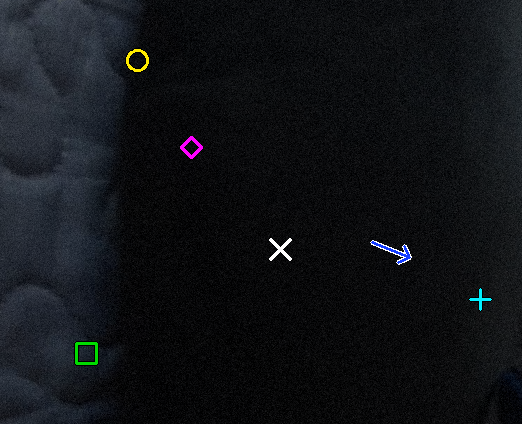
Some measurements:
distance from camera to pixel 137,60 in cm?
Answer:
about 9.3 centimeters
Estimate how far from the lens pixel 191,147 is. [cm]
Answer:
about 7.8 centimeters
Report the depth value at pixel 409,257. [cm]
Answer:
about 7.6 centimeters
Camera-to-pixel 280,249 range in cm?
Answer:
about 7.2 centimeters
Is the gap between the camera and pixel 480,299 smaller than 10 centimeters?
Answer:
yes
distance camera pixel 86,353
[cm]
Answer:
about 9.3 centimeters
